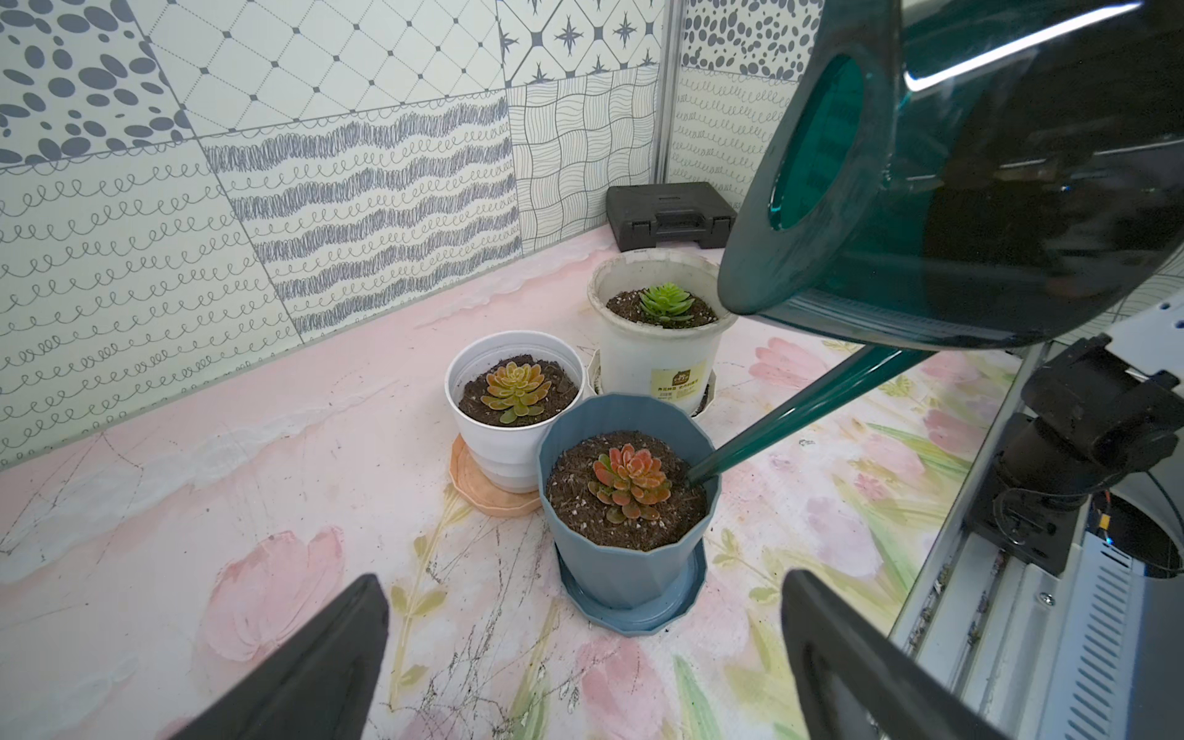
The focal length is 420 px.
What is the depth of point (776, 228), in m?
0.195
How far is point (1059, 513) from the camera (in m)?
0.386
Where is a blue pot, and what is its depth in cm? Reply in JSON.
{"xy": [622, 576], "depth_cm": 28.3}
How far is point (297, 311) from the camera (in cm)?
61.9
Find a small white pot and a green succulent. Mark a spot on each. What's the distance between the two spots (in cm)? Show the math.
Small white pot: at (655, 361), depth ≈ 42.7 cm
Green succulent: at (668, 301), depth ≈ 46.4 cm
Gap across the image ≈ 6.5 cm
Depth gap = 46.4 - 42.7 = 3.7 cm
Distance = √(gap across the image² + depth gap²) = √(6.5² + 3.7²) = 7.5 cm
